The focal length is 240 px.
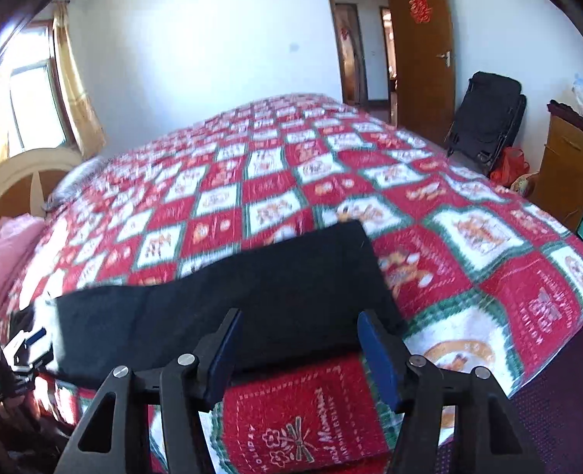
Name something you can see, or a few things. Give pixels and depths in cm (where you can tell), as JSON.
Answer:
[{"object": "pink pillow", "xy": [9, 251]}, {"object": "black chair", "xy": [486, 120]}, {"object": "pants", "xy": [259, 294], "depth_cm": 18.1}]

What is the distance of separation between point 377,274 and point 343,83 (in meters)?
2.569

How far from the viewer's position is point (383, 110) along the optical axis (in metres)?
3.628

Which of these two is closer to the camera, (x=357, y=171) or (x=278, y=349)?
(x=278, y=349)

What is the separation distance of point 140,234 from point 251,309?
325 mm

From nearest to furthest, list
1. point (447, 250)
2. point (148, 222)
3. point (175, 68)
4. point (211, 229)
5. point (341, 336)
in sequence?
point (341, 336) < point (447, 250) < point (211, 229) < point (148, 222) < point (175, 68)

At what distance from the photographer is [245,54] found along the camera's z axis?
68.83 inches

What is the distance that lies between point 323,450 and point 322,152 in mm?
499

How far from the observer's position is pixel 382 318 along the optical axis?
0.428 ft

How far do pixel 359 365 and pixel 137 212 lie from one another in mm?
539

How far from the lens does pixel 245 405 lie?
120 millimetres

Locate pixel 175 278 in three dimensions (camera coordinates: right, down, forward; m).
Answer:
(-0.144, 0.050, 0.265)

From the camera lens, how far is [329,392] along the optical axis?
0.109 m

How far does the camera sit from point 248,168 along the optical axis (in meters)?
0.499

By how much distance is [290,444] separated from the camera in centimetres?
9.2

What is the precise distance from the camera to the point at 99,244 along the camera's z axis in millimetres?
407

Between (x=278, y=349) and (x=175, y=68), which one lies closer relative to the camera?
(x=278, y=349)

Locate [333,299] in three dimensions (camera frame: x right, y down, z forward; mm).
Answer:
(28, 42, 155)
